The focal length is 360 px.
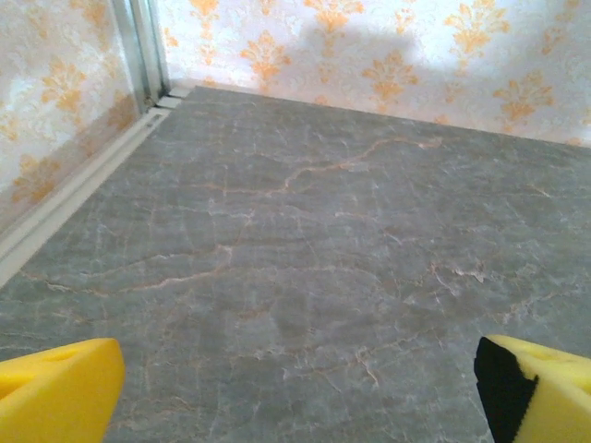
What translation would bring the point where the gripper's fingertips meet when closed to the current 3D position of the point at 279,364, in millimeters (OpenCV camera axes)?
(-8, 42, 103)

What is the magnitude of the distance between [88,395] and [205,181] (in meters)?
0.237

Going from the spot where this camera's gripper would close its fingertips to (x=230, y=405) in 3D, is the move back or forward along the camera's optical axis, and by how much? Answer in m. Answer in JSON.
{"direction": "forward", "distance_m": 0.087}

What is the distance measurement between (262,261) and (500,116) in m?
0.327

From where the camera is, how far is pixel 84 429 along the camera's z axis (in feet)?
0.263

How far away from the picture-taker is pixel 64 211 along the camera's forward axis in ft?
0.899

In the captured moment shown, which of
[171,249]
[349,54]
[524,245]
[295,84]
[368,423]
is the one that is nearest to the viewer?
[368,423]

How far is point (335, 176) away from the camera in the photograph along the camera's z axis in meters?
0.322

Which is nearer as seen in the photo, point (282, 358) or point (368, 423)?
point (368, 423)

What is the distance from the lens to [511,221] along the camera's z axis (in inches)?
11.53

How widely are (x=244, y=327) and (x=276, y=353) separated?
0.025 meters

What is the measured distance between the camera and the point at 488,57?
1.198 ft

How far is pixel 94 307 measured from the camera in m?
0.214

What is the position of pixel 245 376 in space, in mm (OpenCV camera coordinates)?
(-24, 81, 191)

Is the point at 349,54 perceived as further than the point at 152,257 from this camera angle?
Yes

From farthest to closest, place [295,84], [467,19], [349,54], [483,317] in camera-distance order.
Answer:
[295,84]
[349,54]
[467,19]
[483,317]

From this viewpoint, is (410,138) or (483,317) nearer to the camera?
(483,317)

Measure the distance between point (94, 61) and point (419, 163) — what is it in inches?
13.70

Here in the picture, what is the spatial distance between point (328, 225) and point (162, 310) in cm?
13.1

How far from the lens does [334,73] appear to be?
41.1 cm

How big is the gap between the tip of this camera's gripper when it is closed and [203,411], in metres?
0.111

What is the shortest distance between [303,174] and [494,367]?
25.1 cm

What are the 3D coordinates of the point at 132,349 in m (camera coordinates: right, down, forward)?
(-0.087, 0.070, 0.198)

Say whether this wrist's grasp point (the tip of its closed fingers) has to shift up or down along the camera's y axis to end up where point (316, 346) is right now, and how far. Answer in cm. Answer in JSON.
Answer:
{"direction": "down", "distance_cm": 3.6}

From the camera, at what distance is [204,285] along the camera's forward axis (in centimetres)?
23.1

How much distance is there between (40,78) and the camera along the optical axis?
31.9 centimetres

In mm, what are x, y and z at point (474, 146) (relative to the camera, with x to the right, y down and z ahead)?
(189, -79, 373)
